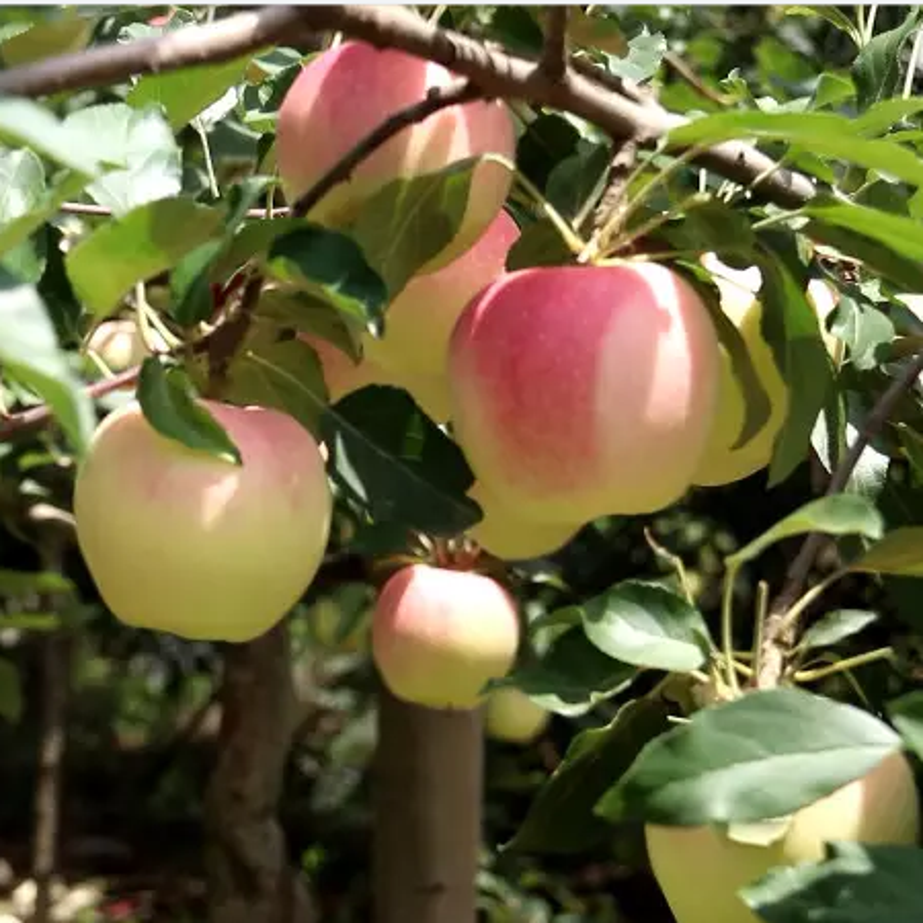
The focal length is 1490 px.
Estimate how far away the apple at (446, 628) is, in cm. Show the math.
Opposite edges: (372, 634), (520, 634)
Actual size ≈ 11.2 cm
Size in the image = 520 - 372 = 148 px
Distance from the camera = focal length · actual size / size in the image = 1490 · 11.2 / 148 = 112.8 cm
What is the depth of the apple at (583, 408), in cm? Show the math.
Opposite edges: (448, 388), (719, 388)
Actual size ≈ 10.1 cm
Size in the image = 719 - 448 = 271 px
Distance from the camera = focal length · actual size / size in the image = 1490 · 10.1 / 271 = 55.5 cm
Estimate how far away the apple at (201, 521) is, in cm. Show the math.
Opposite edges: (75, 518), (331, 518)
Actual size ≈ 9.7 cm
Size in the image = 331 - 75 = 256 px
Distance from the camera = focal length · actual size / size in the image = 1490 · 9.7 / 256 = 56.5 cm
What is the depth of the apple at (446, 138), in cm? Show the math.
Opposite edges: (285, 96), (502, 206)
Actual size ≈ 9.5 cm
Size in the image = √((502 - 285)² + (206 - 96)²) = 243 px
Distance from the camera = focal length · actual size / size in the image = 1490 · 9.5 / 243 = 58.3 cm
